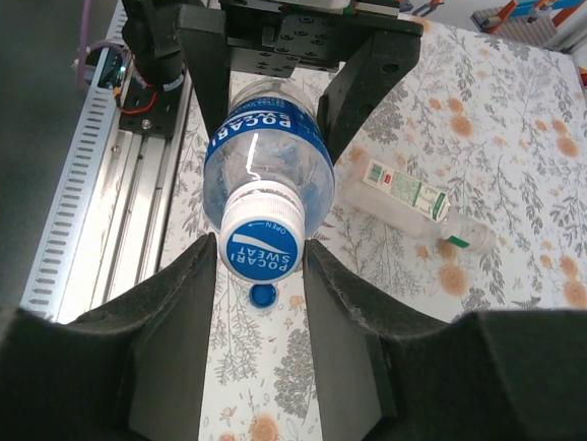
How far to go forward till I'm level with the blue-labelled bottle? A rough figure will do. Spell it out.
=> Three centimetres
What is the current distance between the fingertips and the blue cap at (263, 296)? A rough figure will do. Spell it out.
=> Thirty-three centimetres
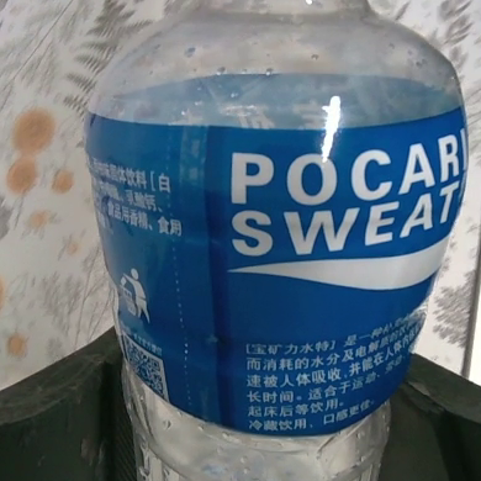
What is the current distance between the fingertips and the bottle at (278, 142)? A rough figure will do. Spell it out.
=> Ten centimetres
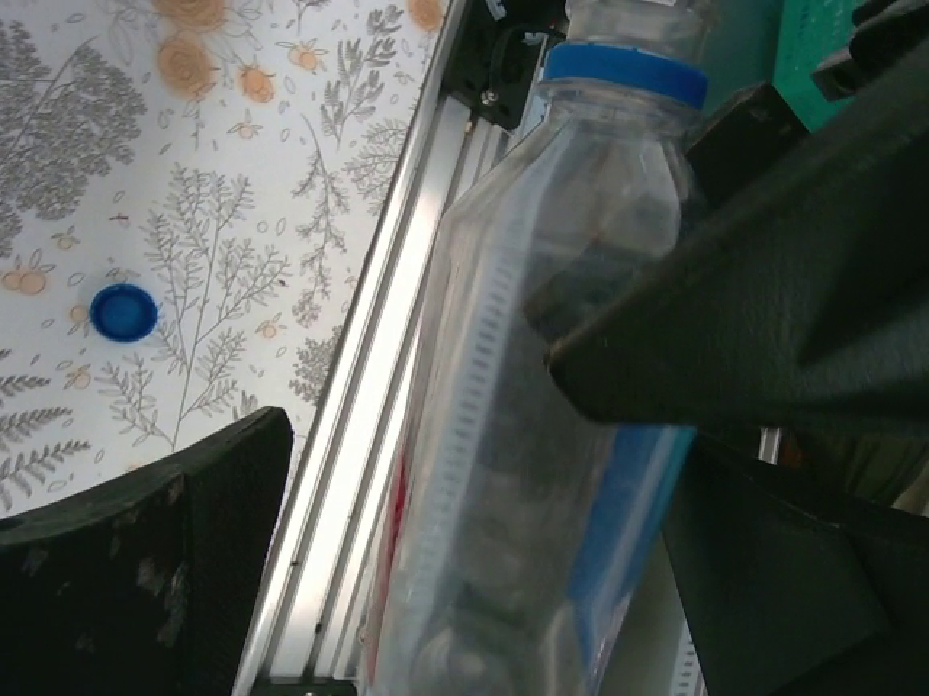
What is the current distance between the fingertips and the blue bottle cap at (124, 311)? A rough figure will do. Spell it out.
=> Twenty-three centimetres
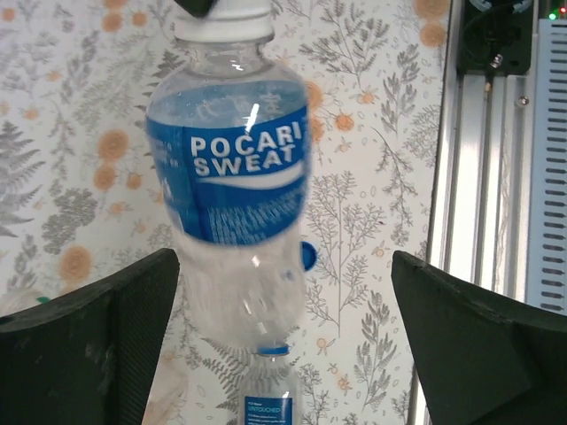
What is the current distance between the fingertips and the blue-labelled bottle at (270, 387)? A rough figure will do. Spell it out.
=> Twenty-two centimetres
